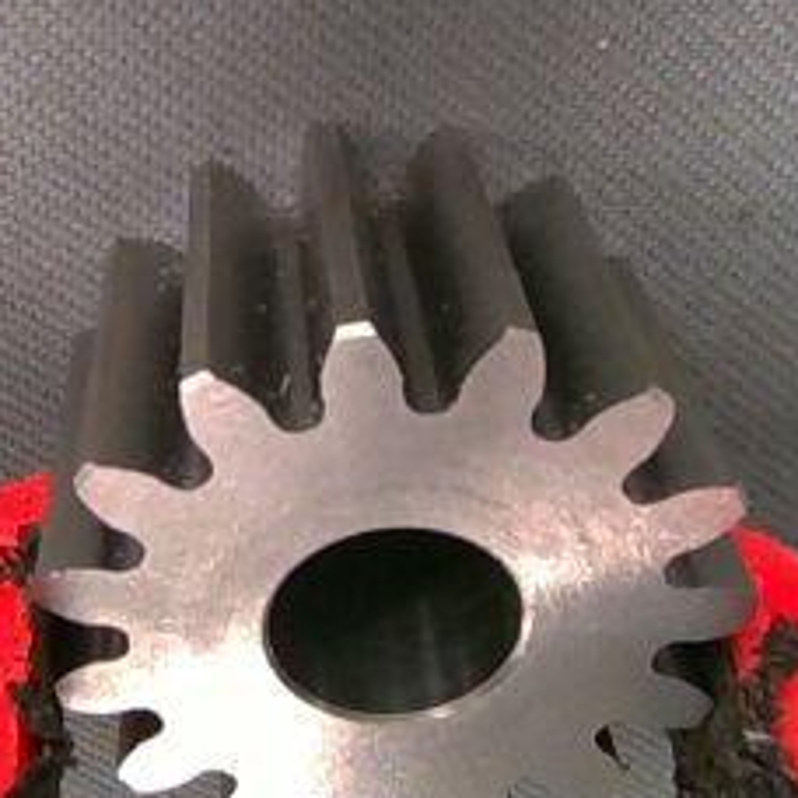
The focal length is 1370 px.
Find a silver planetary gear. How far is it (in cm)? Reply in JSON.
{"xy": [393, 516], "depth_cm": 7.3}
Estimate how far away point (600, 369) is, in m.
0.074
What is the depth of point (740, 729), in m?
0.076
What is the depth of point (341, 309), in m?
0.071
